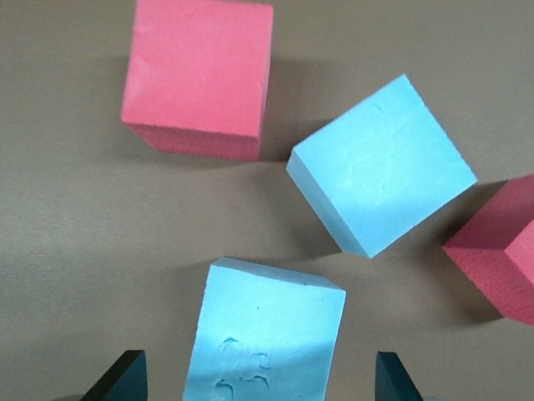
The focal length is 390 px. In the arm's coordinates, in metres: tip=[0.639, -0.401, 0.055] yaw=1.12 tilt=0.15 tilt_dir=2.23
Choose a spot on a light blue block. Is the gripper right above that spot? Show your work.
Light blue block: at (264, 339)
Going straight down, the gripper lands at: (260, 373)
Gap right in the picture ≈ 0.001 m
Gap up in the picture ≈ 0.016 m
Picture right, in the arm's axes = (cos(yaw), sin(yaw)) = (cos(1.12), sin(1.12)) = (0.436, 0.900)
Picture up, in the arm's axes = (-sin(yaw), cos(yaw)) = (-0.900, 0.436)
Move = gap right × picture right + gap up × picture up = 0.001 × (0.436, 0.900) + 0.016 × (-0.900, 0.436) = (-0.014, 0.008) m
Goal = tip + move = (0.639, -0.401) + (-0.014, 0.008) = (0.625, -0.393) m
Distance to move = √((-0.014)² + 0.008²) = 0.016 m
Lined up (within 0.02 m)? 0.016 < 0.02, so yes
